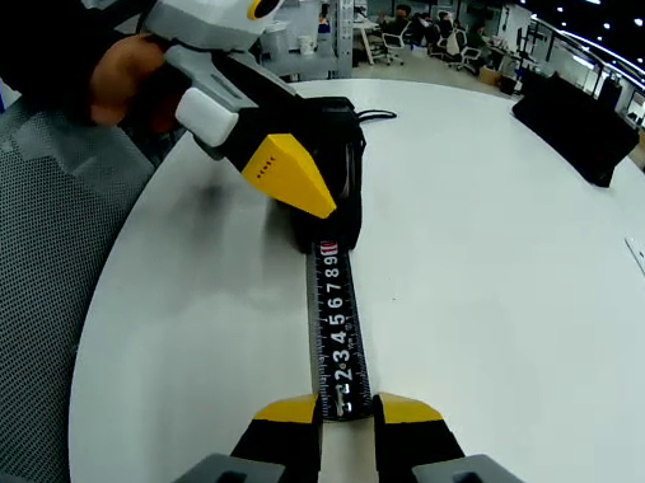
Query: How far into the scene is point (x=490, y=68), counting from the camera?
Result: approx. 328.0 cm
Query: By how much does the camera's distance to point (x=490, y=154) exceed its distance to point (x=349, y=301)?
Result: approx. 12.9 cm
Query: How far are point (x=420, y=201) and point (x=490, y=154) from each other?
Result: approx. 15.3 cm
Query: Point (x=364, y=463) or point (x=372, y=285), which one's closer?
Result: point (x=364, y=463)
